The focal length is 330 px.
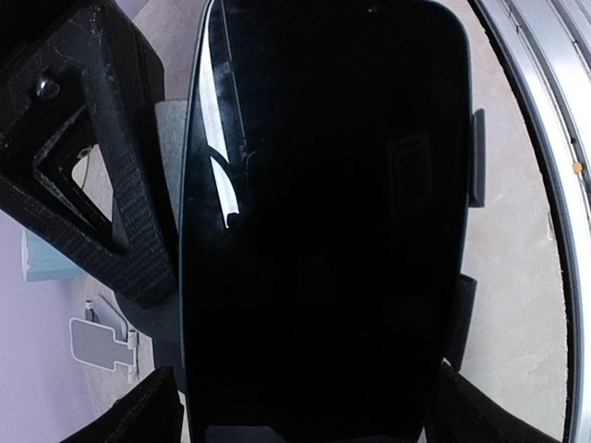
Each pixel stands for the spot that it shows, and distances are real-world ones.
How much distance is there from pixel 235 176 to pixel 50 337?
0.662 metres

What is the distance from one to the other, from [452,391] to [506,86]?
0.153 metres

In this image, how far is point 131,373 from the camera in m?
0.347

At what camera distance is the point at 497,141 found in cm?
14.5

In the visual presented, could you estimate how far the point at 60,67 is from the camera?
5.9cm

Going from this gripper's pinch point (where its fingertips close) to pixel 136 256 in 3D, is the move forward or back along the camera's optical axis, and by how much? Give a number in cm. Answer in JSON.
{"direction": "back", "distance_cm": 1.9}

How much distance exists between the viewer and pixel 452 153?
7.1 cm

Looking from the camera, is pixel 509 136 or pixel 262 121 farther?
pixel 509 136

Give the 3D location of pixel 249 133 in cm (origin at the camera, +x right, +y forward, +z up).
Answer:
(-1.0, 7.0, 2.0)

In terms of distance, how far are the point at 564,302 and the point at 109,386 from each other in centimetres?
57.8

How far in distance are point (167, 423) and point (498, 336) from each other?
0.156m

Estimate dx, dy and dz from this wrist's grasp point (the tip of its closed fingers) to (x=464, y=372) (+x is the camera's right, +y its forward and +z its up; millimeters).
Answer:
(90, 55, -31)

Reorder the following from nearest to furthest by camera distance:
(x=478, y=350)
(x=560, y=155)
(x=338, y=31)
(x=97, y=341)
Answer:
(x=338, y=31), (x=560, y=155), (x=478, y=350), (x=97, y=341)

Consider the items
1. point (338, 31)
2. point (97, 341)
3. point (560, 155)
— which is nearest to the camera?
point (338, 31)

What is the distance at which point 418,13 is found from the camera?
2.65 inches

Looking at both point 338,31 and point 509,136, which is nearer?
point 338,31

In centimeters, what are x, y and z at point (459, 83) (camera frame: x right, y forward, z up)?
(4.0, 6.9, 3.4)

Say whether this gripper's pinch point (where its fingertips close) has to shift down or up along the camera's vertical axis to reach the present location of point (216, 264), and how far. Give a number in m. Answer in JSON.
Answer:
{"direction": "up", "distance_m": 0.041}

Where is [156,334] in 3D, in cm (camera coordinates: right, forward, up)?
(-4.0, 8.3, -3.2)

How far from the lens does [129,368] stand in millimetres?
370

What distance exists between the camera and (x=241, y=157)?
71 millimetres

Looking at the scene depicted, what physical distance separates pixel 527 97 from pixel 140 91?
17.7cm

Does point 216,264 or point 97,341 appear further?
point 97,341

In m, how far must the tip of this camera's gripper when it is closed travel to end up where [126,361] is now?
0.351

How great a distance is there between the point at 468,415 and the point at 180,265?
8.6 cm

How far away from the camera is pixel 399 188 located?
7.3cm

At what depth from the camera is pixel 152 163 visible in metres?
0.075
